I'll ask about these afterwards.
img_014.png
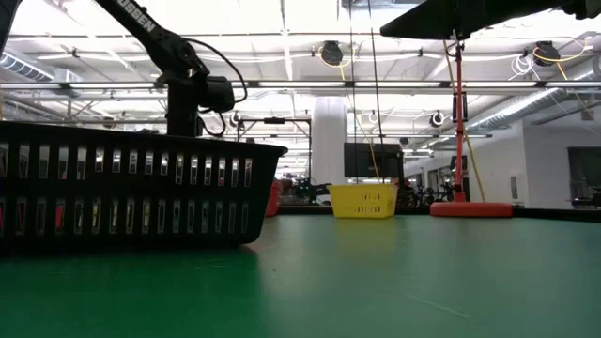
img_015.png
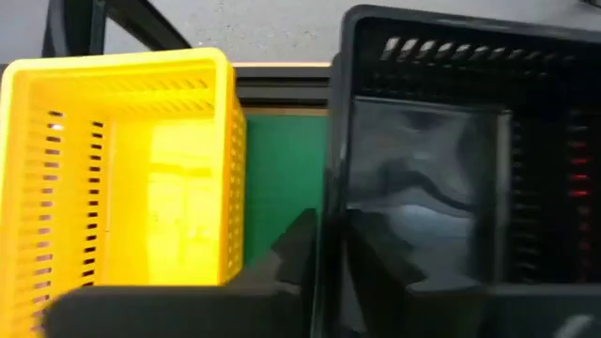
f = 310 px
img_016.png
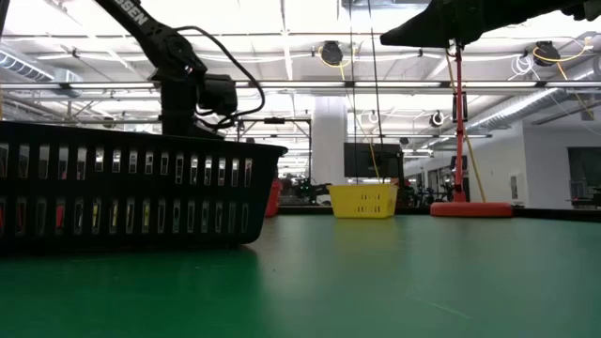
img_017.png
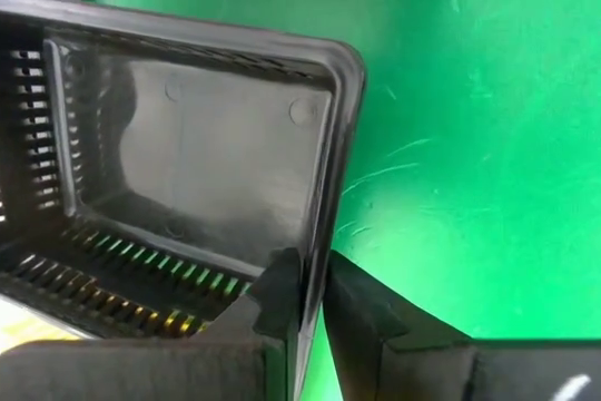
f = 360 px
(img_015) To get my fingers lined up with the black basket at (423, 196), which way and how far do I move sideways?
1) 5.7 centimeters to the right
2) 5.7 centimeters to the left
1) 5.7 centimeters to the right
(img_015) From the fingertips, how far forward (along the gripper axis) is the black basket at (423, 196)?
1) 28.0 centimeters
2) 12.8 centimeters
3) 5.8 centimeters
3) 5.8 centimeters
